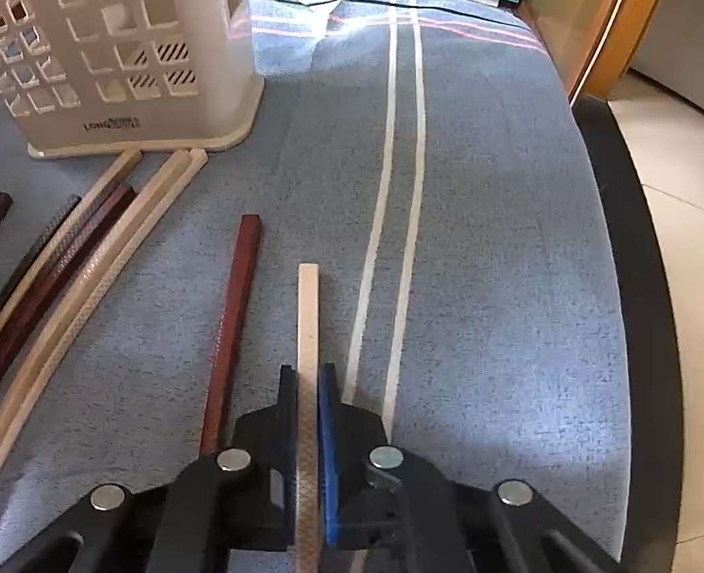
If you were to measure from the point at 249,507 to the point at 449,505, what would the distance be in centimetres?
3.9

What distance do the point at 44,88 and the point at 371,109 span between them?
156 millimetres

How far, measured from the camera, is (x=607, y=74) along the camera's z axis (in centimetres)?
89.3

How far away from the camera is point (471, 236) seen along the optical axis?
0.152m

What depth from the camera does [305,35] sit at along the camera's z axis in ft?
0.699

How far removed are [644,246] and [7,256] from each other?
3.285ft

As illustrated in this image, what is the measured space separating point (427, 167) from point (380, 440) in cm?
11.4

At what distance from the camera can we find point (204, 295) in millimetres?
142

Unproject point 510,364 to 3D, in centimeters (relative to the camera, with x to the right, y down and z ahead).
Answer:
(5.3, 2.6, 12.9)

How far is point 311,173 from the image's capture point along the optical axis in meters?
0.167

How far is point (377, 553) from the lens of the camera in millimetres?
105

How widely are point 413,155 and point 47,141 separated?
0.615 feet

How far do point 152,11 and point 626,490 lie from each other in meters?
0.231

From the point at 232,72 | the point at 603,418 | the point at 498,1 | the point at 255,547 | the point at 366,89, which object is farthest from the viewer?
the point at 498,1

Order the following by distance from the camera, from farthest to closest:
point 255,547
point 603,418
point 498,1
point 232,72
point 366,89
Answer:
point 498,1
point 366,89
point 232,72
point 603,418
point 255,547

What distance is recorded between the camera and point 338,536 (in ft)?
0.234

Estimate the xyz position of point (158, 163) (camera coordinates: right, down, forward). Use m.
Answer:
(-0.088, -0.056, 0.171)

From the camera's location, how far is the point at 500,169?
0.164 m

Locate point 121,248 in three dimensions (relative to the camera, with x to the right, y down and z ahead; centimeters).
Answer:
(-9.0, -1.5, 14.5)

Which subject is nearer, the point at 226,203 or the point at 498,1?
the point at 226,203

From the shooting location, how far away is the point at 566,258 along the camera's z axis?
0.472 ft

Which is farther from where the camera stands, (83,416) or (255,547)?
(83,416)
